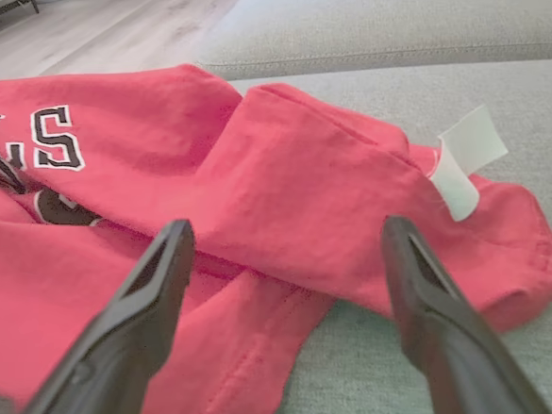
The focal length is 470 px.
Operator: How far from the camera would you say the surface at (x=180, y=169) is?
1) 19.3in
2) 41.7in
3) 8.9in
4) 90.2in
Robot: 3
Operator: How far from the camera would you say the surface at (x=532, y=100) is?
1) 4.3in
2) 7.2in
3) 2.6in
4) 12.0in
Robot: 4
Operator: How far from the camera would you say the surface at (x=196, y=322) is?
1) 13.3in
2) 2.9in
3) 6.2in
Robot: 3
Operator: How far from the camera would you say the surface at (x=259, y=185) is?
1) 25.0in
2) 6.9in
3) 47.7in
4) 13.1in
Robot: 2
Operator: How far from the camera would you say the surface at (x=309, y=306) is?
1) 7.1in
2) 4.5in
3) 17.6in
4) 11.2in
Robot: 1
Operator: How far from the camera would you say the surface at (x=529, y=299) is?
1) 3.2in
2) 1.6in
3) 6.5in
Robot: 3
